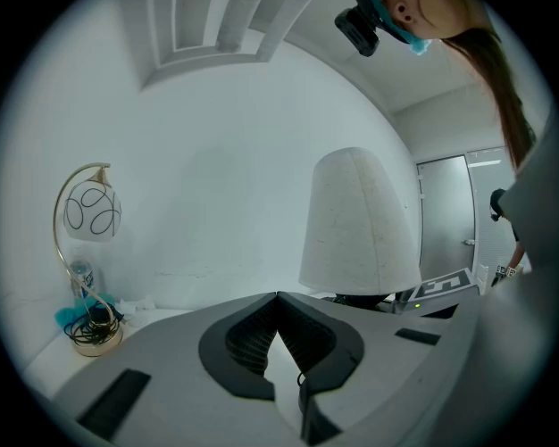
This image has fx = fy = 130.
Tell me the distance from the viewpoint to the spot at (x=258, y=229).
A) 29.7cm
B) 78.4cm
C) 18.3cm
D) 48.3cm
D)
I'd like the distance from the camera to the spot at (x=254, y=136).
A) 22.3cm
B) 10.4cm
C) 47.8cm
C)
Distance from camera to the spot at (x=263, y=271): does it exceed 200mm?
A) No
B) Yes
B)
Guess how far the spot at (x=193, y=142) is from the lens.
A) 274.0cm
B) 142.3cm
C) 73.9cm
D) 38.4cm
D)
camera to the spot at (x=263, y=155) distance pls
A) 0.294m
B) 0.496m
B)
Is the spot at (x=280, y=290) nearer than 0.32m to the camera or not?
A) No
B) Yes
A)
